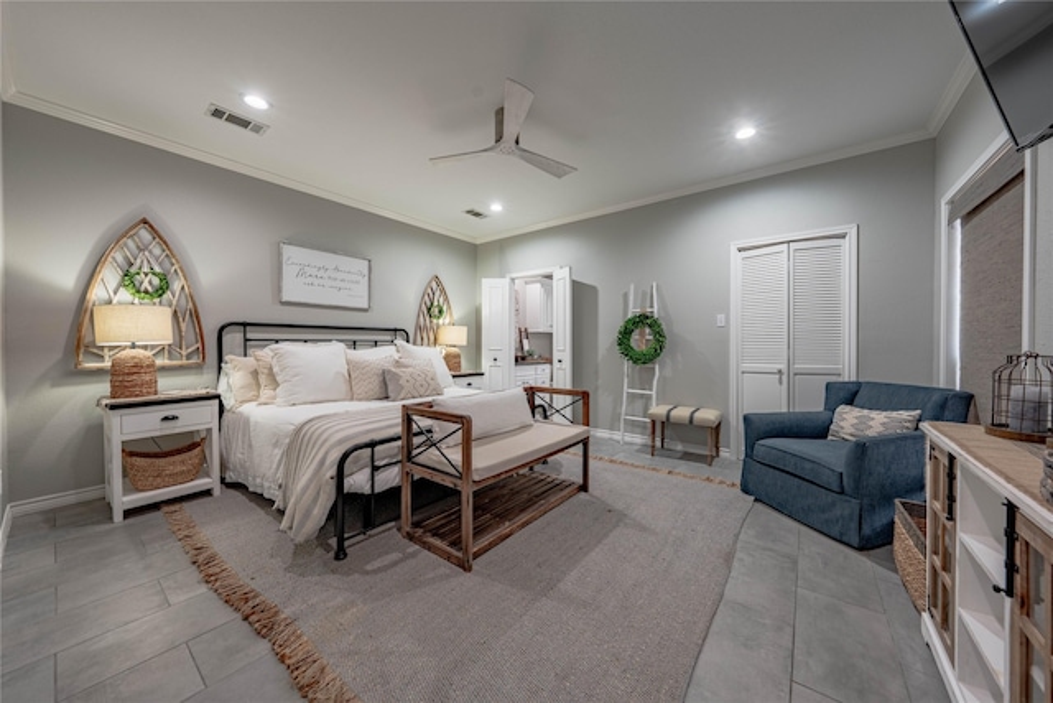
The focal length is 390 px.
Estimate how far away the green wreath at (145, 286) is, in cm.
285.4
